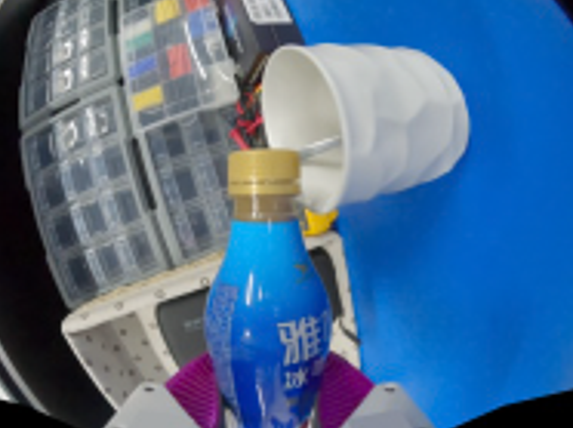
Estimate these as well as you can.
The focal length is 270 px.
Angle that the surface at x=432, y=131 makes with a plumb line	1°
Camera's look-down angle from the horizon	20°
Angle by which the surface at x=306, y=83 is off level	77°
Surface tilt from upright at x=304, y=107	16°
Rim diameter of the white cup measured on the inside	75 millimetres
